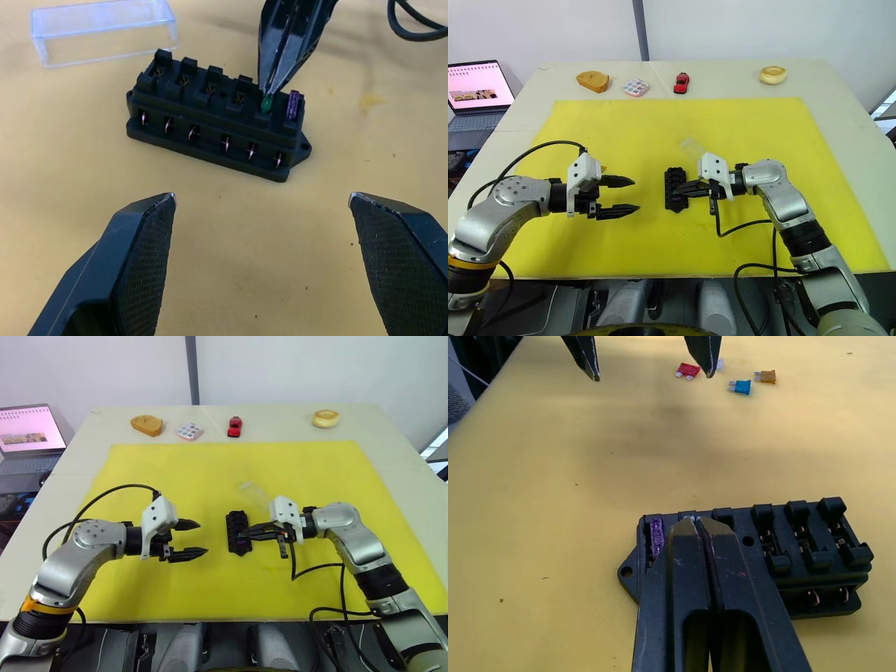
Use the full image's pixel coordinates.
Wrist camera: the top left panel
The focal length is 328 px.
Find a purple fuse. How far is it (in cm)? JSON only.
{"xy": [294, 104], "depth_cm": 16.7}
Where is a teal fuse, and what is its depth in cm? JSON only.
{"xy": [264, 104], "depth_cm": 17.1}
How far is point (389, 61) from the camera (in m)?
0.263
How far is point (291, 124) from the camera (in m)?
0.167
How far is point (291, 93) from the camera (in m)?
0.168
